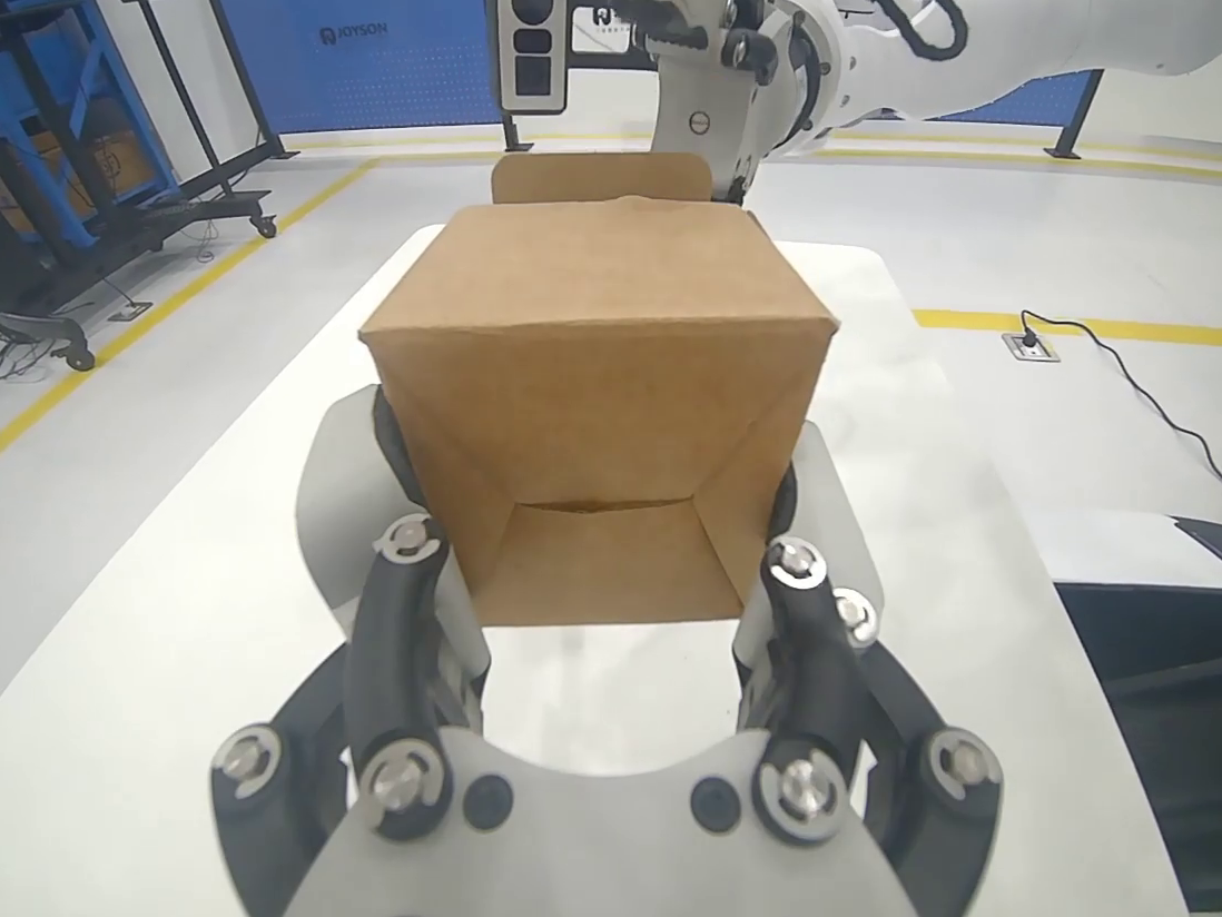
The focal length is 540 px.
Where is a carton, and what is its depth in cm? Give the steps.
Location: (594, 387)
Edge pixels: (397, 419), (809, 403)
Size in pixels = √((809 - 397)² + (419 - 403)²) = 412 px
Physical size ≈ 7.4 cm
Depth = focal length · physical size / size in pixels = 540 · 7.4 / 412 = 9.7 cm
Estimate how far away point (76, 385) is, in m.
1.555
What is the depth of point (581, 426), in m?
0.096
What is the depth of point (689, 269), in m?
0.098
